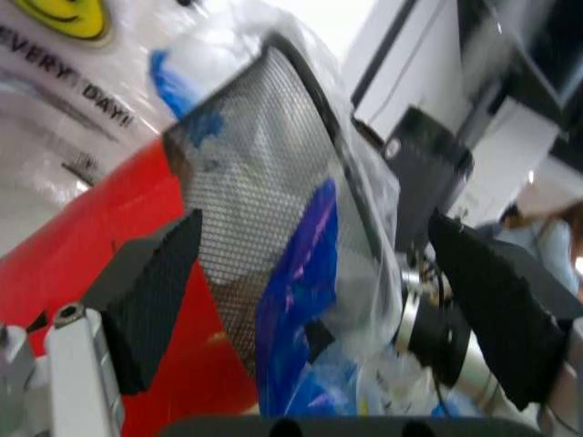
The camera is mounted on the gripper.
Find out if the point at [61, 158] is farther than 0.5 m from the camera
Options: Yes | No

No

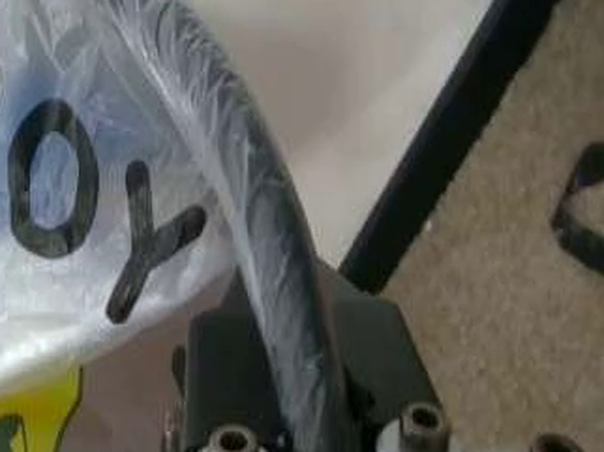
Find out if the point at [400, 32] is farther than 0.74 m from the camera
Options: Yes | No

No

